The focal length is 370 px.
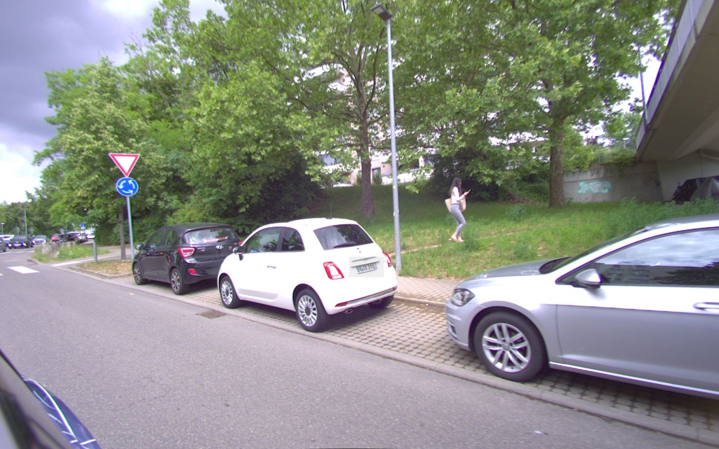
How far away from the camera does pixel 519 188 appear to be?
2590 cm

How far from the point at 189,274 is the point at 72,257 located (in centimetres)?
1422

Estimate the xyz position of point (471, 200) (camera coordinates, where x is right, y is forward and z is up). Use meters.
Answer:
(7.20, 22.93, 1.37)

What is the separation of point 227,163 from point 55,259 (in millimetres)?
9668

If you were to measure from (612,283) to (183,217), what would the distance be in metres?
19.8

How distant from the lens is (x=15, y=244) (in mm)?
44634

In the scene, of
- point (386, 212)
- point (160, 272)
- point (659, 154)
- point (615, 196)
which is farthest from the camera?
point (615, 196)

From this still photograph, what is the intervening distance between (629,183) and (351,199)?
18667 mm

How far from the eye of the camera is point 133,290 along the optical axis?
29.5 feet

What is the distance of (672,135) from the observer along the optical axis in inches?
656

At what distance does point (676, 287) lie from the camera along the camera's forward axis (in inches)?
104

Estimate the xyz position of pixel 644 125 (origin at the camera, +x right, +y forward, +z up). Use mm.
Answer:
(15157, 19478, 4930)

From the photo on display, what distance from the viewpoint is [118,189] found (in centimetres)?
1190

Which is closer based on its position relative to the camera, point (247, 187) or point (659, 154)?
point (247, 187)

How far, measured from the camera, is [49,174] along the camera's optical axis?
34.1 meters

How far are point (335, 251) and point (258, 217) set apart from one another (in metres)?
15.3

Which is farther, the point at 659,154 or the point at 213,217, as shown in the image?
the point at 659,154

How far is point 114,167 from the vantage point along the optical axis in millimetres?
13234

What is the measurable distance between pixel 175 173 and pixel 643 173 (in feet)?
98.2

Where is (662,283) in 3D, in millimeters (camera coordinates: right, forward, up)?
(2186, 2646, -416)

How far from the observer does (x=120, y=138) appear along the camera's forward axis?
12681mm

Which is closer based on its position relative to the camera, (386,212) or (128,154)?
(128,154)

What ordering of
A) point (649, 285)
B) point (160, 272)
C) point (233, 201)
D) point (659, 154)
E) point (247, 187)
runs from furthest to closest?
point (659, 154), point (233, 201), point (247, 187), point (160, 272), point (649, 285)
